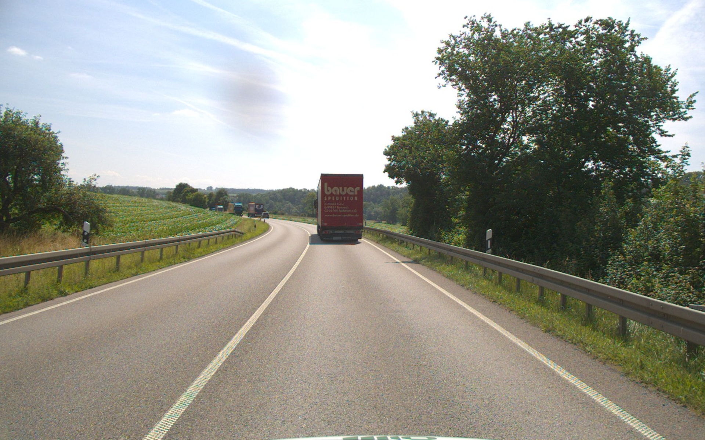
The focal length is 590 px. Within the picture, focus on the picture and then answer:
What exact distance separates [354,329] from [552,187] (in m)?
15.6

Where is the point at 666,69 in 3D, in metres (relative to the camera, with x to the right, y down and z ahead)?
(10.80, -4.92, 20.76)

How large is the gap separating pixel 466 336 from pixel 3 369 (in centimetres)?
526

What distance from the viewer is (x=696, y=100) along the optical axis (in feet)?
67.1

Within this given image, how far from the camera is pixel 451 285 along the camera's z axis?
13.8m

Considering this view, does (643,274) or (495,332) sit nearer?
(495,332)

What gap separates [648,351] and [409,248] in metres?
20.4

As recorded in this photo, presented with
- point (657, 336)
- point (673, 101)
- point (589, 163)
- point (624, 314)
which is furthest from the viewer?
point (589, 163)

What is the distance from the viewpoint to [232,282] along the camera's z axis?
13.8 meters

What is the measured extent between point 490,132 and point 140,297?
51.6 ft

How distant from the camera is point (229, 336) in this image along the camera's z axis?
25.0ft

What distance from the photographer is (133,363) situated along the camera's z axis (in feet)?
20.4

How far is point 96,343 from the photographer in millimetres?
7180

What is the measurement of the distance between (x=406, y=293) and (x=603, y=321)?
4730 mm

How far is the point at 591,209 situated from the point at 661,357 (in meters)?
12.5

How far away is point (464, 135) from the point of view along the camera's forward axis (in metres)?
25.8

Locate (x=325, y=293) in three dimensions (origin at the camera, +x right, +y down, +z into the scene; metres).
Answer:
(-0.65, 1.48, 11.91)

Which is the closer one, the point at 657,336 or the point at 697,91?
the point at 657,336

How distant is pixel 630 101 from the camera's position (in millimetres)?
22799

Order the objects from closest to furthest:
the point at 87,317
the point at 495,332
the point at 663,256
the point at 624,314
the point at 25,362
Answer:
the point at 25,362 → the point at 624,314 → the point at 495,332 → the point at 87,317 → the point at 663,256

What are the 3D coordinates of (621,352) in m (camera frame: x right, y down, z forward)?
(2.92, 1.44, 6.57)

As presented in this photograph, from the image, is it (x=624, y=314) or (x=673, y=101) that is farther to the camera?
(x=673, y=101)

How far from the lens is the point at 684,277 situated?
37.8 feet
